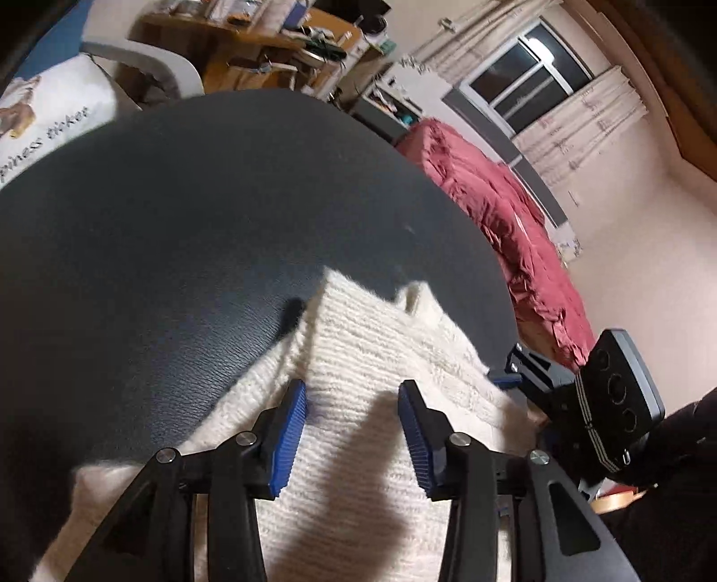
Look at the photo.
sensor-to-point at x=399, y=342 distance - 0.148m
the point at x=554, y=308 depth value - 0.937m
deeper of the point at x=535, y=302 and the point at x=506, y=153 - the point at x=506, y=153
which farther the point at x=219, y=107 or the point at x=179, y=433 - the point at x=219, y=107
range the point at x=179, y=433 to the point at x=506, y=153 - 3.033m
